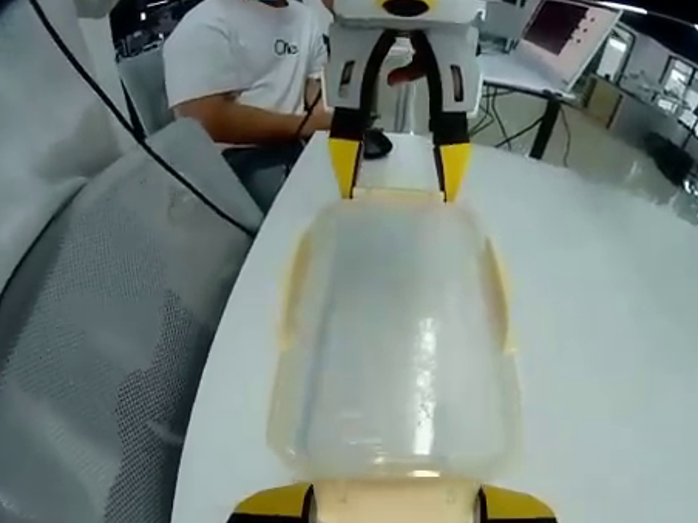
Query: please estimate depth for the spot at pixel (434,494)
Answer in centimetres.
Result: 9.0 cm.
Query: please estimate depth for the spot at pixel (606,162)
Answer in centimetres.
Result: 249.3 cm.
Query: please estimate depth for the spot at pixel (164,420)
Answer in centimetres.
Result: 23.8 cm.
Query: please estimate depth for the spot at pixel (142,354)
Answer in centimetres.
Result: 24.6 cm.
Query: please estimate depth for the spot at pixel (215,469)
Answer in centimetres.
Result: 20.2 cm.
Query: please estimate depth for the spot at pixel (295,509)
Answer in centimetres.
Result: 7.6 cm.
